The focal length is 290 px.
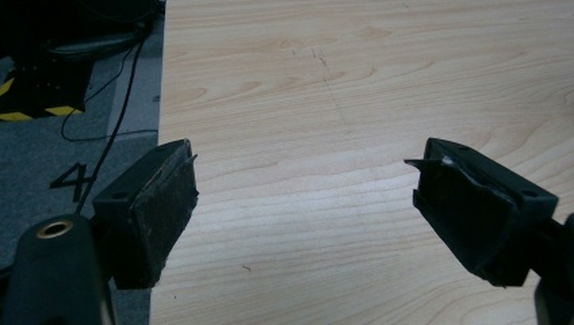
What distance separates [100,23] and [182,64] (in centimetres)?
148.4

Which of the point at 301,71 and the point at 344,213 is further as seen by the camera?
the point at 301,71

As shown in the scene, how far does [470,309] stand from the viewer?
6.60 inches

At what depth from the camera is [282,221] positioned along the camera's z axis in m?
0.197

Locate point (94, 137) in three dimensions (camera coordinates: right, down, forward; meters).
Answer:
(-0.716, -0.094, 1.083)

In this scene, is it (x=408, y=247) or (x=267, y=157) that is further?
(x=267, y=157)

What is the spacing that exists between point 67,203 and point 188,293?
982 mm

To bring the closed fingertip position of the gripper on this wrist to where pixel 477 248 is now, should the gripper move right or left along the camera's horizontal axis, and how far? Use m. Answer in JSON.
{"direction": "right", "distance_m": 0.047}

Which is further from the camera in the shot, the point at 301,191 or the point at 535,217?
the point at 301,191

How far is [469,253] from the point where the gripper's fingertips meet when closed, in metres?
0.061

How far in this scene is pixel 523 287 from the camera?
0.575 feet

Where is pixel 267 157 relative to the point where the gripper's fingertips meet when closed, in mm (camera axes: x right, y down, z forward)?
(-20, 1, 119)

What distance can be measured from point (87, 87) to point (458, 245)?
4.954ft

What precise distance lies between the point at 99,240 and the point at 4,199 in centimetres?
121.4

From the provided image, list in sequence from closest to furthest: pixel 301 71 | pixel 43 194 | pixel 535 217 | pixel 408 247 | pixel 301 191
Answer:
pixel 535 217 → pixel 408 247 → pixel 301 191 → pixel 301 71 → pixel 43 194

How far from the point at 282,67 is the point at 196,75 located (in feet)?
0.273

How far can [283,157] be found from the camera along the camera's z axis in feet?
0.745

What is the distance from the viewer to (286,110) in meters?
0.257

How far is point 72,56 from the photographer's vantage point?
1.350m

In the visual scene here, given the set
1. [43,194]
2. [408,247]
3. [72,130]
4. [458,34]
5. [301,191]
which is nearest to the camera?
[408,247]

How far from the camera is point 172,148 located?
0.098 meters

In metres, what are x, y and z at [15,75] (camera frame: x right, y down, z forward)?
(-1.176, -0.379, 1.264)

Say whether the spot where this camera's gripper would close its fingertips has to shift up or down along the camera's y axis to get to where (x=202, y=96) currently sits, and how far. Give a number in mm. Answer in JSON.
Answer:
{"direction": "up", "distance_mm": 55}

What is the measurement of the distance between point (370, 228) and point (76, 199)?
3.379 ft

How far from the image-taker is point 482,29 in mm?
344

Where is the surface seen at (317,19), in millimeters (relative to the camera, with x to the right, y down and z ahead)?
(36, -169, 346)

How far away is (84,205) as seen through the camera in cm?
91.4
